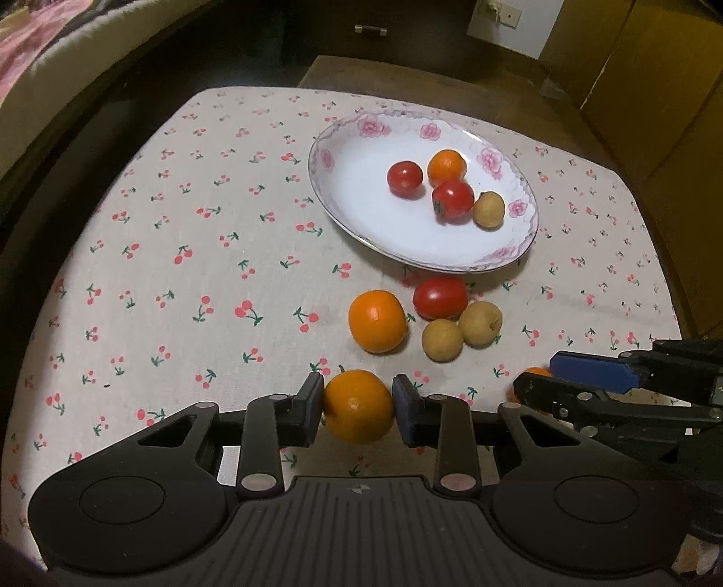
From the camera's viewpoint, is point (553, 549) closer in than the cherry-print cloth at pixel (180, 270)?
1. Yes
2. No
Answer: 1.
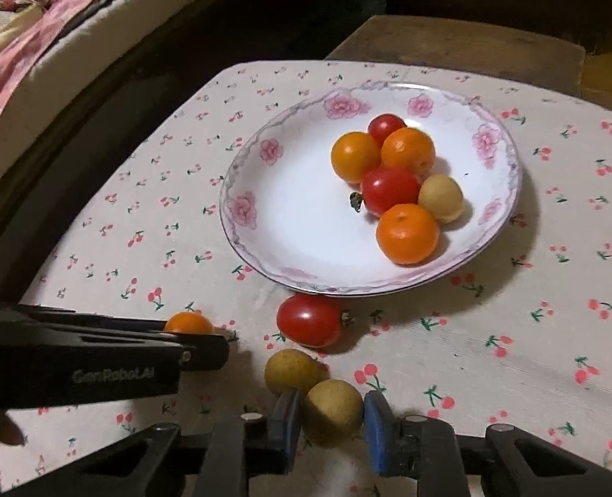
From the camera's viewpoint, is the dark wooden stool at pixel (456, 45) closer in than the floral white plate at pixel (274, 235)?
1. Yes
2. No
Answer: 2.
